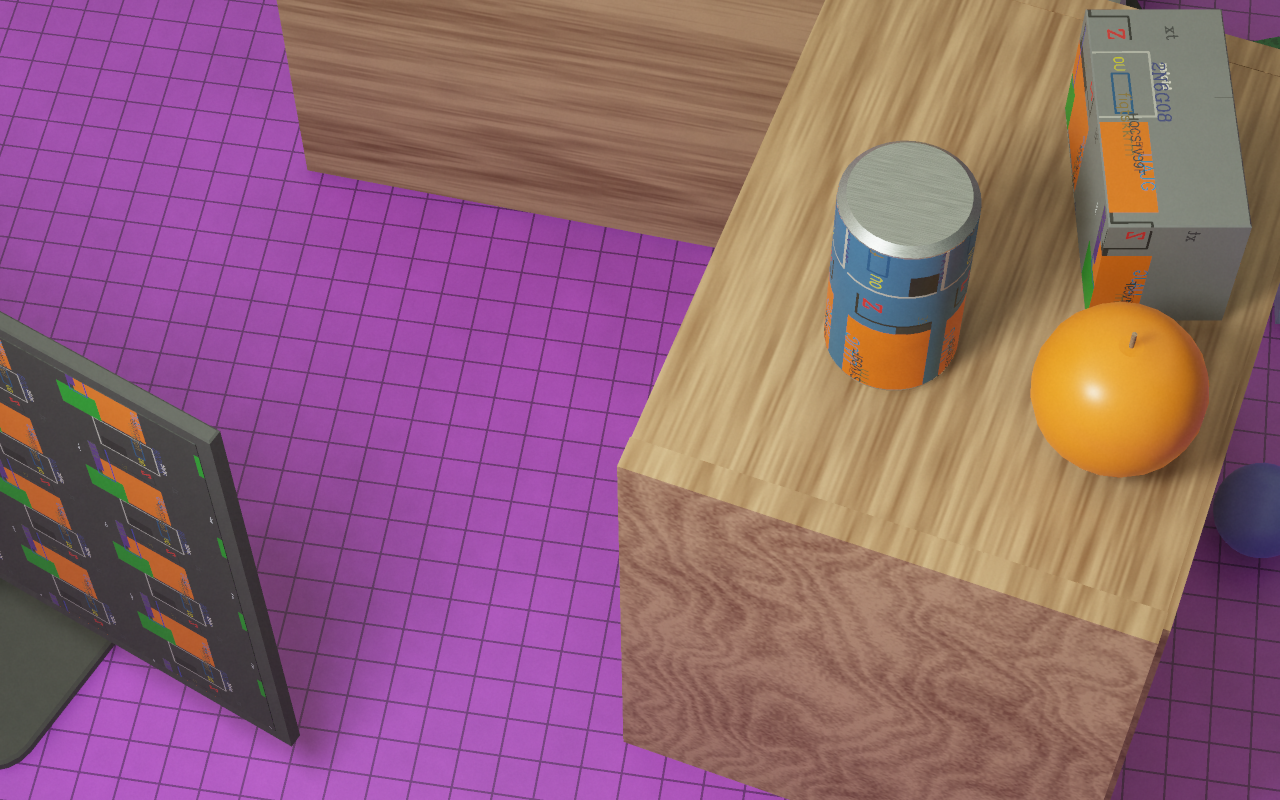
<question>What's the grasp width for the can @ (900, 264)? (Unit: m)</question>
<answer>0.06 meters.</answer>
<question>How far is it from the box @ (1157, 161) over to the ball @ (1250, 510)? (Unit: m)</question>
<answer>0.37 meters.</answer>
